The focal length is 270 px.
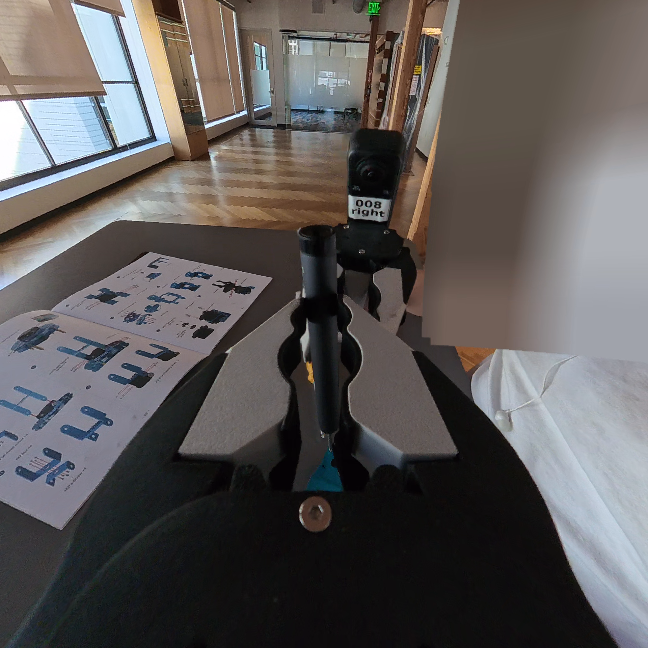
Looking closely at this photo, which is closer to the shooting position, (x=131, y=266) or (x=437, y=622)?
(x=437, y=622)

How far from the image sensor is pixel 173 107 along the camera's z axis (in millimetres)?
4882

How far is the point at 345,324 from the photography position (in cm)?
11.8

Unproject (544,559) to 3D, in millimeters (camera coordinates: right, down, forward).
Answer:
(38, 41, 47)

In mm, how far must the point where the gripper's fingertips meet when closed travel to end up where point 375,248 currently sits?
124

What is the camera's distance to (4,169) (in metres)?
2.940

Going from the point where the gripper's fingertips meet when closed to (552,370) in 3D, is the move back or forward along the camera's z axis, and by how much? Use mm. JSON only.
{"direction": "forward", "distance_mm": 101}

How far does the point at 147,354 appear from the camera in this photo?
1.177 ft

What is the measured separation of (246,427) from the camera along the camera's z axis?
0.070 m

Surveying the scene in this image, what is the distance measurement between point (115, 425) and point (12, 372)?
16.6 cm

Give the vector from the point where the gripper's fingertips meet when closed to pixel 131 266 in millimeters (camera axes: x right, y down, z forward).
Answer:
(-381, -99, 384)

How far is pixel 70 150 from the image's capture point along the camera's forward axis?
3.654m

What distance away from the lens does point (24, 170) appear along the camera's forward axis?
3134 mm

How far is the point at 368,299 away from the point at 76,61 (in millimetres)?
5512

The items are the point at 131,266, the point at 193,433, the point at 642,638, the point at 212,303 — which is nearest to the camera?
the point at 193,433

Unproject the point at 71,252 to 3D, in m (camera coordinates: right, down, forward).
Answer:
(-0.528, -0.149, 0.569)

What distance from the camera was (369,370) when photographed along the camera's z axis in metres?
0.087

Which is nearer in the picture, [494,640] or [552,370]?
[494,640]

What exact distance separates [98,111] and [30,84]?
3.768ft

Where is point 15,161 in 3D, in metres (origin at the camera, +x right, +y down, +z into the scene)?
(-3.443, -1.811, 3.036)

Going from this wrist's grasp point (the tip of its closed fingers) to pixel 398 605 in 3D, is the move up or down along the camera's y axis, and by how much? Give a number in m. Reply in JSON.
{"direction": "down", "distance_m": 0.056}

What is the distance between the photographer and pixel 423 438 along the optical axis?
0.219 feet

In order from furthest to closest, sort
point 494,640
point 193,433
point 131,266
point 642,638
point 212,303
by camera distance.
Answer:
point 131,266 > point 212,303 > point 642,638 > point 193,433 > point 494,640

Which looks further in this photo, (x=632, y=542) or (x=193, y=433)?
(x=632, y=542)

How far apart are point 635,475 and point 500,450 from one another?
0.221m

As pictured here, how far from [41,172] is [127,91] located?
242.7cm

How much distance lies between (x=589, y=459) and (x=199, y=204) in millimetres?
4329
